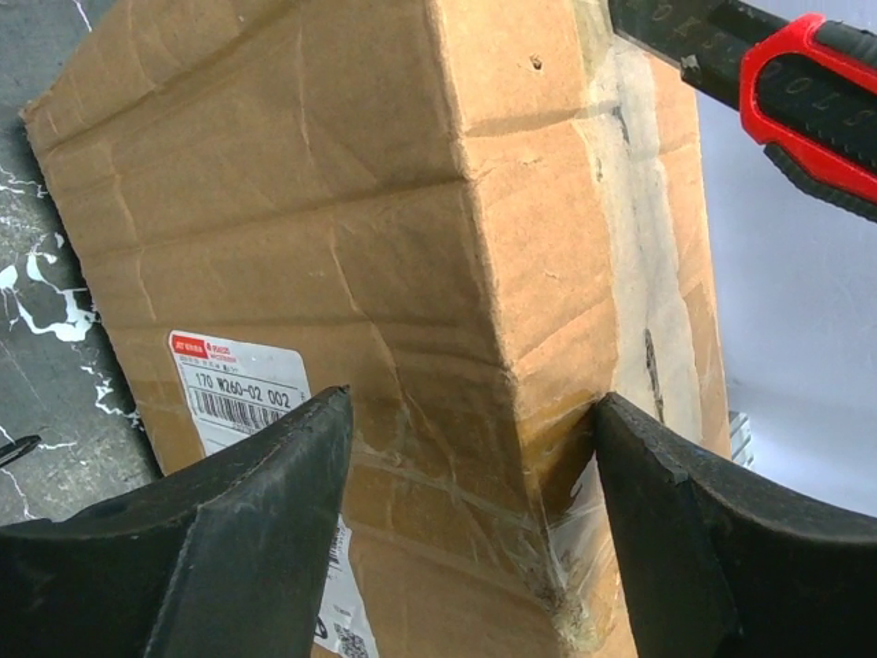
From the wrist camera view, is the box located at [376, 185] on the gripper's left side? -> Yes.
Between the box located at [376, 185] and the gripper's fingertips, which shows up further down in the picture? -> The gripper's fingertips.
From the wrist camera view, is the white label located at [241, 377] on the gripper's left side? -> Yes.
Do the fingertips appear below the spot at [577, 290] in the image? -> Yes.
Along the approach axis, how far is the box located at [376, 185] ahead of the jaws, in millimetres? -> 19 mm.
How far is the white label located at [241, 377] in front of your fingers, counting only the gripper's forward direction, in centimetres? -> 2.5 cm.
